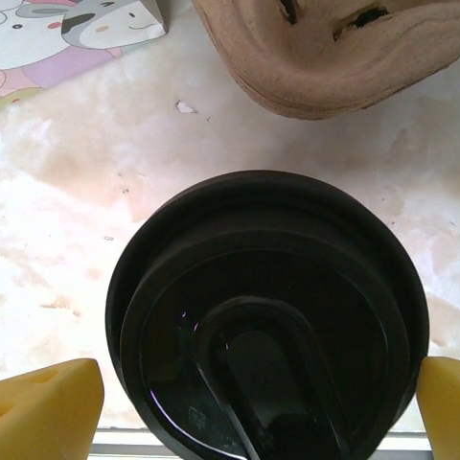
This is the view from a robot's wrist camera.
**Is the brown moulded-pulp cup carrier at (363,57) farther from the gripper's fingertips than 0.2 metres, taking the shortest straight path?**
nope

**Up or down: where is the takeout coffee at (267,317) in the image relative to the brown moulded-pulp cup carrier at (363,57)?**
down

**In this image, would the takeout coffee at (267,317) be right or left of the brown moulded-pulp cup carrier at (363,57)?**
left

